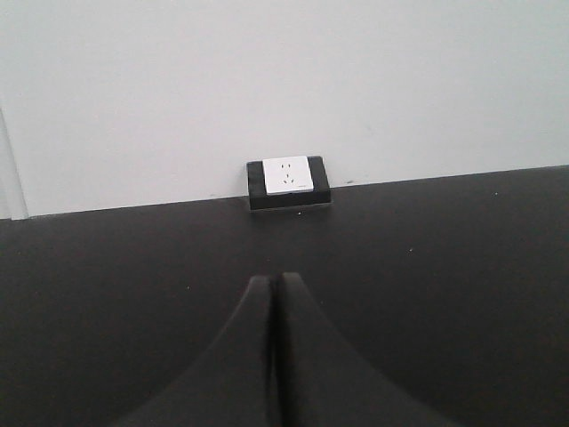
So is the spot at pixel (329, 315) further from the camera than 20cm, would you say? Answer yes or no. yes
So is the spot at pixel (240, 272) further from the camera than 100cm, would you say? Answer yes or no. no
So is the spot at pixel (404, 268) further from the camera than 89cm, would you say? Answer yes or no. no
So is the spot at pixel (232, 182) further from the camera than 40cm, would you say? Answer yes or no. yes
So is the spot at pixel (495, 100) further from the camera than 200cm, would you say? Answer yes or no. no
